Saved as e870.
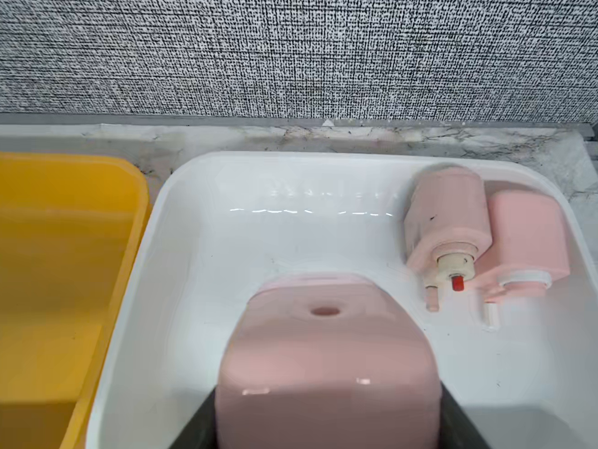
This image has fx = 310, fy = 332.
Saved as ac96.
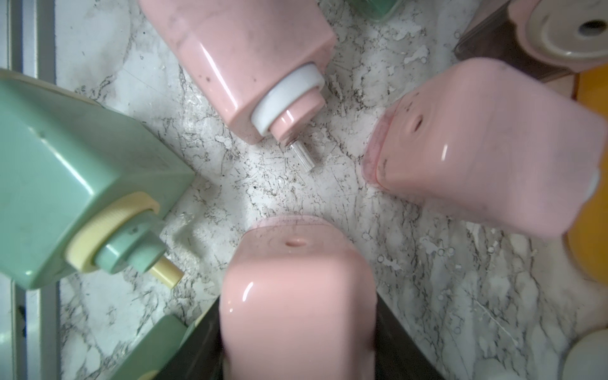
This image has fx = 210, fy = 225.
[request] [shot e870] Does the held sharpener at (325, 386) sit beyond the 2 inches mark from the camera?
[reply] Yes.
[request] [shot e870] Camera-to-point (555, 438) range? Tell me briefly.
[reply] Estimated at 9.2 inches.
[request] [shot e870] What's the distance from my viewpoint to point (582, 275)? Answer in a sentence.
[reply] Its depth is about 8.9 inches.
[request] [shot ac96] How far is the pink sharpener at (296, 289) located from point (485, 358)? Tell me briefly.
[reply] About 8.2 inches apart.
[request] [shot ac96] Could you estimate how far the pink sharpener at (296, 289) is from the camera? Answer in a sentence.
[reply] It's 2.6 inches away.
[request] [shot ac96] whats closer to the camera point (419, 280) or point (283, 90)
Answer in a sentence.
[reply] Point (283, 90) is nearer.
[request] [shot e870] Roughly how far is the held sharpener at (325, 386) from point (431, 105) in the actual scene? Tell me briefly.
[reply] Looks like 16.0 inches.
